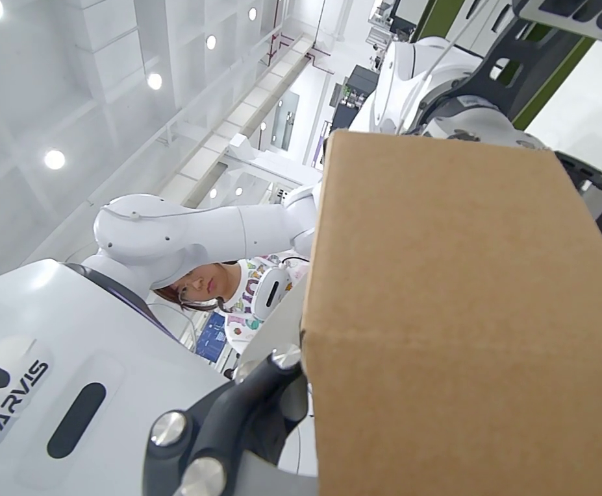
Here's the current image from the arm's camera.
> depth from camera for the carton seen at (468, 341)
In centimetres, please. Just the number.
6.0
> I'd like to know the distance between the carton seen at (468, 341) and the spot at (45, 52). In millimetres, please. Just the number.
5065
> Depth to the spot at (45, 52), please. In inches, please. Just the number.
140.9
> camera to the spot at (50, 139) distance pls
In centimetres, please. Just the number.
393.3
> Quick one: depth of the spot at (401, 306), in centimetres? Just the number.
6.7
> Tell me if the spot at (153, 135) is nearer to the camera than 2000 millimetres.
No.
